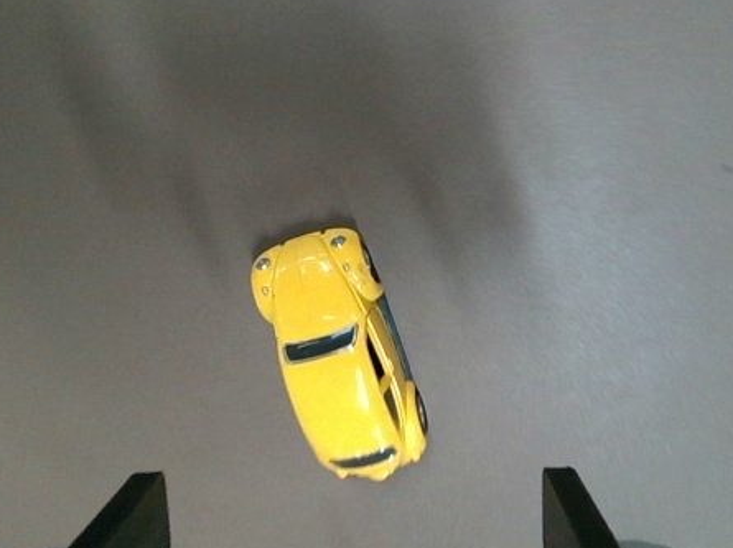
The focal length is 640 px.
Input: In the wrist-mounted camera's frame, is an up or a down shift needed to point at the car at (343, 354)?
Output: up
Input: What's the range from the camera to the car at (343, 354) in centimeters? No need to be exact.
Output: 22
